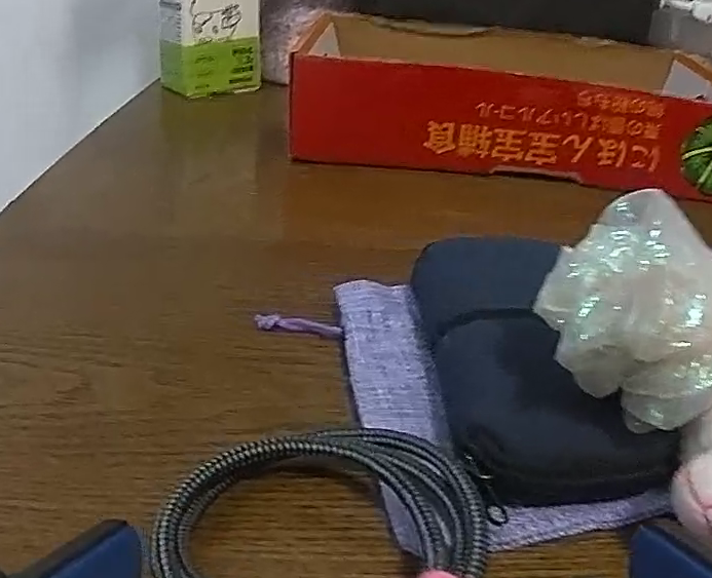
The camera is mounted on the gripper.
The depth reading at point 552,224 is 41.5 cm.
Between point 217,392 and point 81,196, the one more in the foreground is point 217,392.
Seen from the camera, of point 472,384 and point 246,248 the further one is point 246,248.
